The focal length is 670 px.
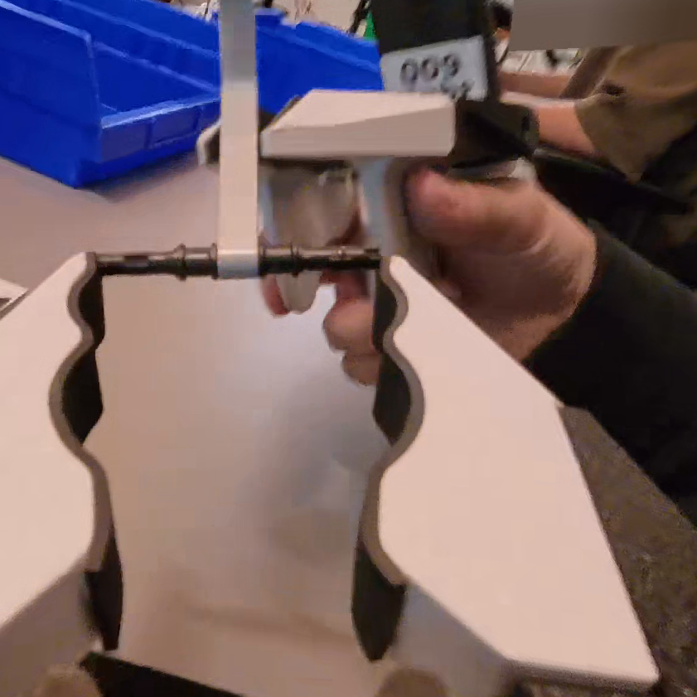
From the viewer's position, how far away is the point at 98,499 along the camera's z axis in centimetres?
7.5

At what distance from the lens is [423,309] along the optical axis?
11.7 cm

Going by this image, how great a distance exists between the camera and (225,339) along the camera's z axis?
1.114ft

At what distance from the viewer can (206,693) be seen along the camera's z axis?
0.17 m

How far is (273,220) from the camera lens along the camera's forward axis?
189mm

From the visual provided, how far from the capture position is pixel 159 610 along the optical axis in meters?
0.20

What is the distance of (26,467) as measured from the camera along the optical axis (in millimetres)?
78
